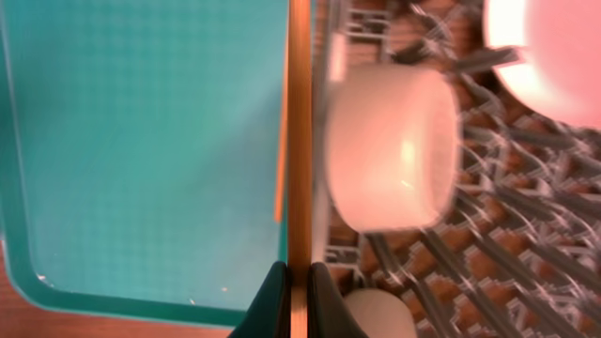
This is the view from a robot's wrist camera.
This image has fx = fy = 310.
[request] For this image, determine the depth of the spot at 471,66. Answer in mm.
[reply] 234 mm
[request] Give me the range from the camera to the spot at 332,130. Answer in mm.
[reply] 168 mm
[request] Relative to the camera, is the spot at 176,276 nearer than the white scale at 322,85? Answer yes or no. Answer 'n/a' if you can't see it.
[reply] n/a
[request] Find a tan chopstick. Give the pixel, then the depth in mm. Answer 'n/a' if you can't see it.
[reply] 300,141, 93 mm
